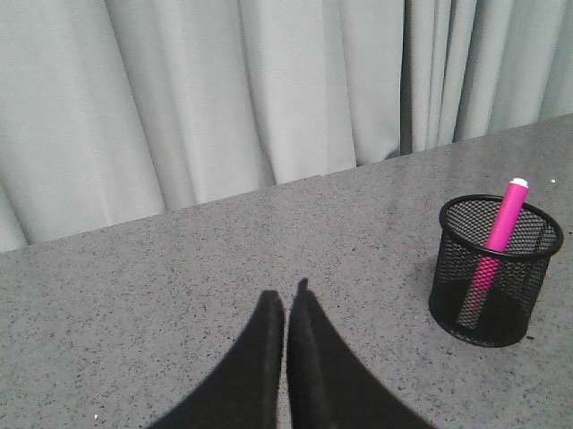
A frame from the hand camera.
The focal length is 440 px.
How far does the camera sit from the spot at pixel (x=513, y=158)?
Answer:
Close to 64.9 centimeters.
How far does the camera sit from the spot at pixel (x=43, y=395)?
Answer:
Close to 34.2 centimeters.
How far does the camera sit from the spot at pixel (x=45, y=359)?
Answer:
Close to 37.1 centimeters.
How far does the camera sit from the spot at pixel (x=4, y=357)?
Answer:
Close to 37.5 centimeters.
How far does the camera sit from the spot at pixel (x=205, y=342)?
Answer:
Close to 38.0 centimeters.
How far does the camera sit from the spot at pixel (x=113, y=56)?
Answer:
Close to 45.6 centimeters.
